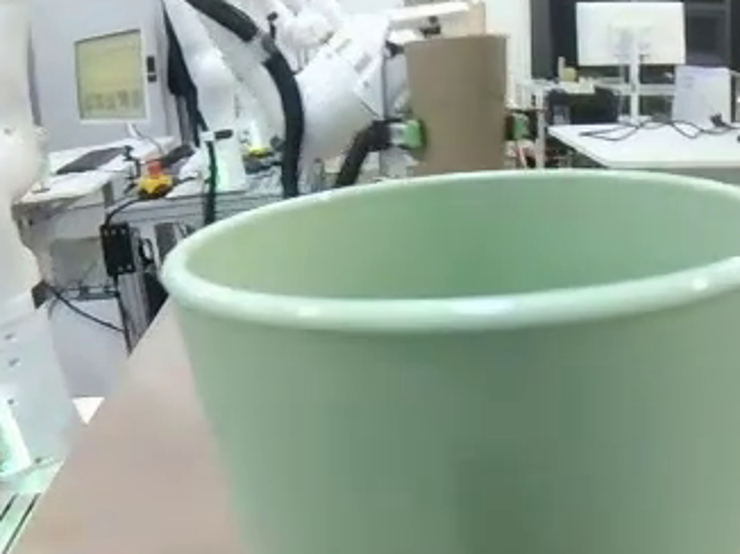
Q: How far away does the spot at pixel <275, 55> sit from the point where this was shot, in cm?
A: 82.7 cm.
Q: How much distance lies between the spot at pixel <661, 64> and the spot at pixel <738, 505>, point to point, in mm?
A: 5928 mm.
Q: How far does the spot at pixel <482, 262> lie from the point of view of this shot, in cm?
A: 13.0 cm.
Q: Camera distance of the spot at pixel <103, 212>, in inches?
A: 102.4 in.
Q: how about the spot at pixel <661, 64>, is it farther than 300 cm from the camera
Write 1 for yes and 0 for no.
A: 1
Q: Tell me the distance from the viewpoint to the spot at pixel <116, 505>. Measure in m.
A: 0.571 m.
